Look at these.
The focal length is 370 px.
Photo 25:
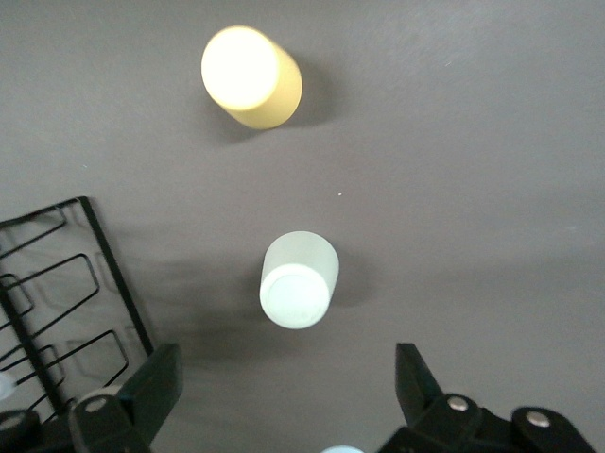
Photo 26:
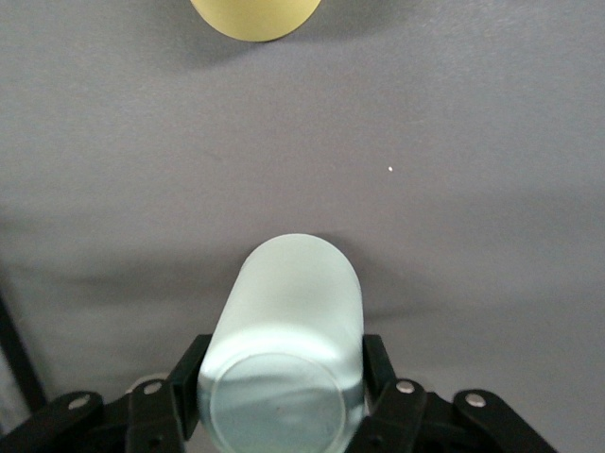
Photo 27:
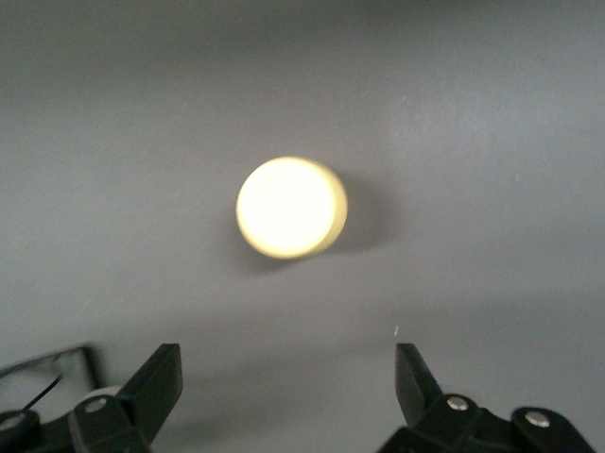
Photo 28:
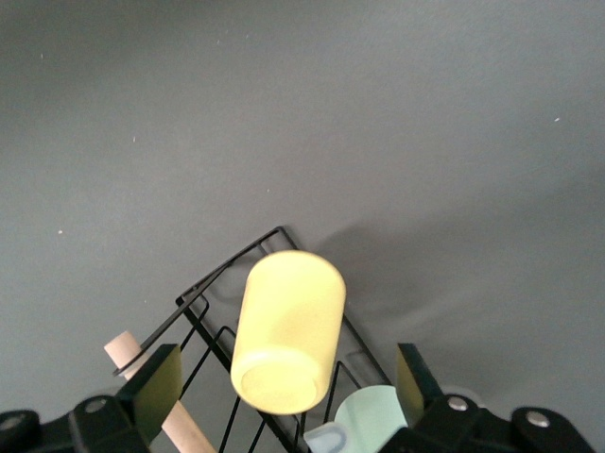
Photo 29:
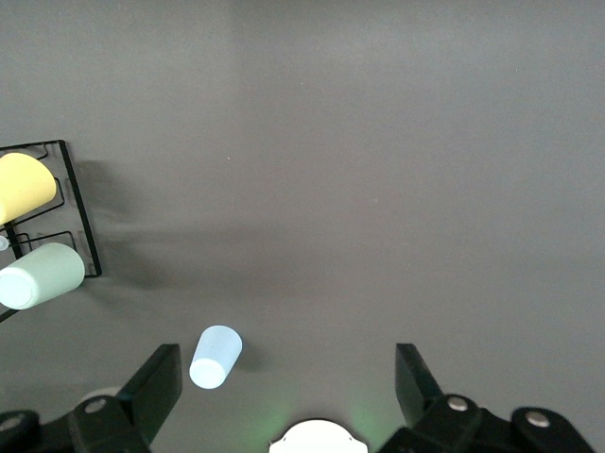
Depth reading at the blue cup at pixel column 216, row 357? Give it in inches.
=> 22.7 inches
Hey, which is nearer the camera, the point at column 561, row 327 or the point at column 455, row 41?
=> The point at column 455, row 41
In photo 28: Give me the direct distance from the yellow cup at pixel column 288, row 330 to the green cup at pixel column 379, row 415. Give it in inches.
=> 4.5 inches
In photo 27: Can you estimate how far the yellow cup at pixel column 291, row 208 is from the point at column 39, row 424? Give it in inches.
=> 5.8 inches
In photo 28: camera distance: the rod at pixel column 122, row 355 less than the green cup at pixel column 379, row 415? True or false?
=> True
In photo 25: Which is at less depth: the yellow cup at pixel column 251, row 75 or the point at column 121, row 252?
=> The yellow cup at pixel column 251, row 75
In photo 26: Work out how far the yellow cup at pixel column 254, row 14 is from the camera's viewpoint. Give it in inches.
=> 6.4 inches
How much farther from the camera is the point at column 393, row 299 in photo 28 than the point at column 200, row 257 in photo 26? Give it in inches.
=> 5.3 inches
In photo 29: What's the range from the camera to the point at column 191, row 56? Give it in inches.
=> 20.1 inches
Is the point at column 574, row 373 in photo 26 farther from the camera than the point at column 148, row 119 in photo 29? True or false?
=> False
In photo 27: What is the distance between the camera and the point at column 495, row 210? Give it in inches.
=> 11.4 inches
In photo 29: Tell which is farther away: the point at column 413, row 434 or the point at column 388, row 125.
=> The point at column 388, row 125
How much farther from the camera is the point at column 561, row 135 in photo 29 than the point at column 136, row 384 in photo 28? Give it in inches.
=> 15.9 inches
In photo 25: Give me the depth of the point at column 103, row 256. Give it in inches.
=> 15.0 inches
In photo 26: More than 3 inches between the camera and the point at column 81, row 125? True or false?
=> True
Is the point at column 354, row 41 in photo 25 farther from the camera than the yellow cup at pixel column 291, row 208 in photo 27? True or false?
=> True
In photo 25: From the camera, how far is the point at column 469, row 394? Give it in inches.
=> 15.7 inches
